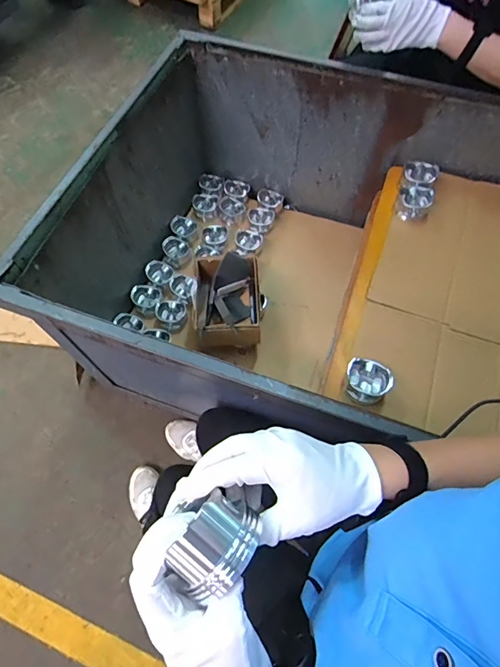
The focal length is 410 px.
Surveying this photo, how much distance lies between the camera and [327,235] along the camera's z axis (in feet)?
3.948

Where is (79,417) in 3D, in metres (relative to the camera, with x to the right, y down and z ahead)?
(-0.504, 0.248, 1.194)

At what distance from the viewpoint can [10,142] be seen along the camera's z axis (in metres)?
1.633

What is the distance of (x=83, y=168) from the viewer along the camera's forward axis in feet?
2.377

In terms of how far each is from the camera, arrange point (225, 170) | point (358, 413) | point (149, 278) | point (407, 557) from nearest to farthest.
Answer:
point (407, 557), point (358, 413), point (149, 278), point (225, 170)

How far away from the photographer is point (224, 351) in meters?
1.027

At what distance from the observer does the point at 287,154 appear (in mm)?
1056

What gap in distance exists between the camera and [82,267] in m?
0.801

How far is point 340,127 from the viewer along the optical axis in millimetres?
956

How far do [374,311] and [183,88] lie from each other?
0.669 meters

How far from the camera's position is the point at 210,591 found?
0.289 m

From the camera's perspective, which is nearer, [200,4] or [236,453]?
[236,453]

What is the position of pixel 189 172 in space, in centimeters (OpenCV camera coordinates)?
(-16.8, -44.7, 112.6)

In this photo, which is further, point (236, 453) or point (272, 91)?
point (272, 91)

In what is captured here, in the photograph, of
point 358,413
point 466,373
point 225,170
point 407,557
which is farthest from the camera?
point 225,170

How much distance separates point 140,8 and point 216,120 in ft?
4.671

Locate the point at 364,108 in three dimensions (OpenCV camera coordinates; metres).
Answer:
(0.254, -0.500, 0.901)

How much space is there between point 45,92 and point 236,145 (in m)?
1.180

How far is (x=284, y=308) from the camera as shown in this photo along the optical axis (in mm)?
1074

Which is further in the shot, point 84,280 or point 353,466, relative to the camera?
point 84,280

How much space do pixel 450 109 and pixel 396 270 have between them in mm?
335

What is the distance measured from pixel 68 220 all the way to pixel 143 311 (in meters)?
0.333

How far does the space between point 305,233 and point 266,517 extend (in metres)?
0.990
